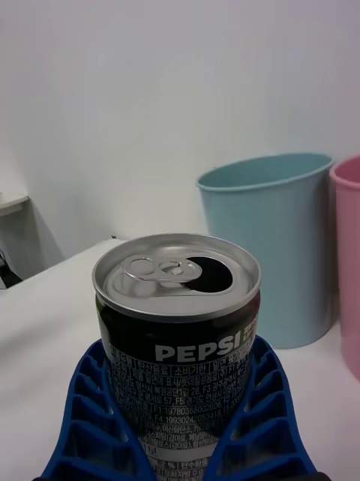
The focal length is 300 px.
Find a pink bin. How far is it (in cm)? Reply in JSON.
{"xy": [347, 263], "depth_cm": 27.6}
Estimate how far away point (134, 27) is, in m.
0.520
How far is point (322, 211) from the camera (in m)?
0.311
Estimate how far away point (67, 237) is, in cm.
127.8
